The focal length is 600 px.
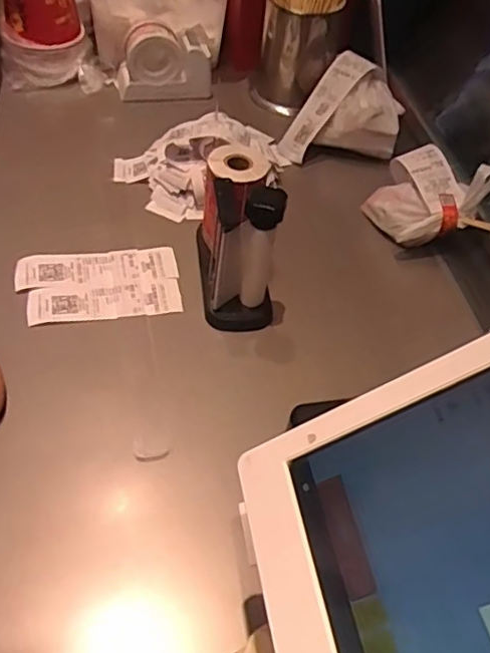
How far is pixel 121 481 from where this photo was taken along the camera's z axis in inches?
22.29

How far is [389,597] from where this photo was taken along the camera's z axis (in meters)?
0.305

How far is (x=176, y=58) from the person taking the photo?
3.169 feet

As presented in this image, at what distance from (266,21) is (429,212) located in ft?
1.487

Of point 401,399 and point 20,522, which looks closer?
point 401,399

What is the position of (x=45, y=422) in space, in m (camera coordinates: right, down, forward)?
(-0.198, 0.095, 0.597)

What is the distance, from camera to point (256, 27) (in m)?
1.008

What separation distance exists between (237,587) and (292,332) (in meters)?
0.296

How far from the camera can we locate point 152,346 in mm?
670

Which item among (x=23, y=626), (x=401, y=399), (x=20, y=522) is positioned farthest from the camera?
(x=20, y=522)

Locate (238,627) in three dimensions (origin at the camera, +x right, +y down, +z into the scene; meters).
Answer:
(-0.005, 0.244, 0.496)

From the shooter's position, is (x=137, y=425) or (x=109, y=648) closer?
(x=109, y=648)

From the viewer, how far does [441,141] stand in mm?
1012

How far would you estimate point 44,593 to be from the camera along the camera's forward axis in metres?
0.494

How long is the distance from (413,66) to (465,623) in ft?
3.021

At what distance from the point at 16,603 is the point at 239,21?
3.130 ft

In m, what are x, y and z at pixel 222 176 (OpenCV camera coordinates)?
(-0.024, -0.163, 0.647)

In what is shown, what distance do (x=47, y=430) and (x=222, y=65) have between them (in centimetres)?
77.9

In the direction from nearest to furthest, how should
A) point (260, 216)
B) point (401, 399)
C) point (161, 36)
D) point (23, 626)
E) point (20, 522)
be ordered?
point (401, 399)
point (23, 626)
point (20, 522)
point (260, 216)
point (161, 36)

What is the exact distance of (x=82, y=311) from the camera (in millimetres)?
685

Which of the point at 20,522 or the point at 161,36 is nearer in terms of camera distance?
the point at 20,522

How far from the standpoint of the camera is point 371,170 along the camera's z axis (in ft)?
3.018
